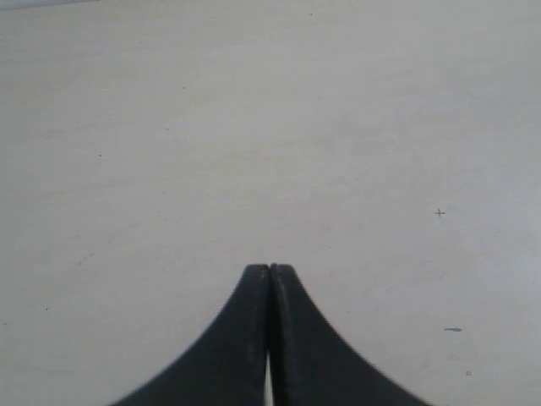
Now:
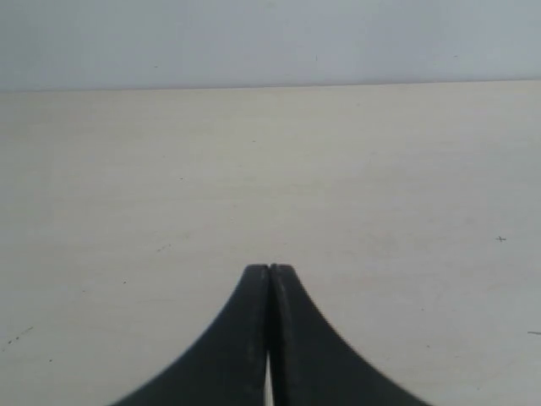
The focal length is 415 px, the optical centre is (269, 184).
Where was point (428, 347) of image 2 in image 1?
hidden
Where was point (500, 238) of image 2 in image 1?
[439, 213]
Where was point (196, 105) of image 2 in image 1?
[116, 31]
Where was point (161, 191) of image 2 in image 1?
[80, 177]
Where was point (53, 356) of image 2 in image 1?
out of view
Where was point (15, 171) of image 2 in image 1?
out of view
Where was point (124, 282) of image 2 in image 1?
[48, 309]
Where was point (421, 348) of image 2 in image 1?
hidden
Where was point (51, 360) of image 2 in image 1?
out of view
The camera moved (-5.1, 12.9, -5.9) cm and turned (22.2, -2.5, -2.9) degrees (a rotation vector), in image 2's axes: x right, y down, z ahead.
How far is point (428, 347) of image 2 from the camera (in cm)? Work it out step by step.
In image 1: hidden, so can't triangulate
Depth by eye ≈ 30.3 cm
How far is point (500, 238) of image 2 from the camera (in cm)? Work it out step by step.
In image 1: (439, 213)
Lens distortion: small
With the camera's turn undone = (439, 213) rotated by (-22.2, 2.5, 2.9) degrees = (476, 402)
Parallax in y = 402 - 238 = 164 px
Pixels from centre = 402 - 184 = 218 px
Depth = (focal length · move down - pixels from centre · move ahead) / parallax = (415 · 12.9 - 218 · (-5.9)) / 164 = (5353.5 - (-1286.2)) / 164 = 6639.7 / 164 = 40.5 cm
